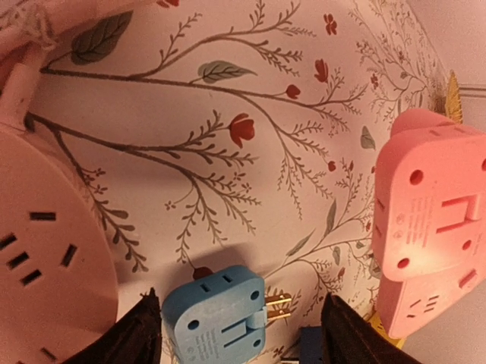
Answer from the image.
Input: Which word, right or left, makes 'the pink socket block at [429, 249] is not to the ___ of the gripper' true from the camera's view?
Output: Left
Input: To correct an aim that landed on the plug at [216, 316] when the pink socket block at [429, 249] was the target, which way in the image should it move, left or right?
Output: Right
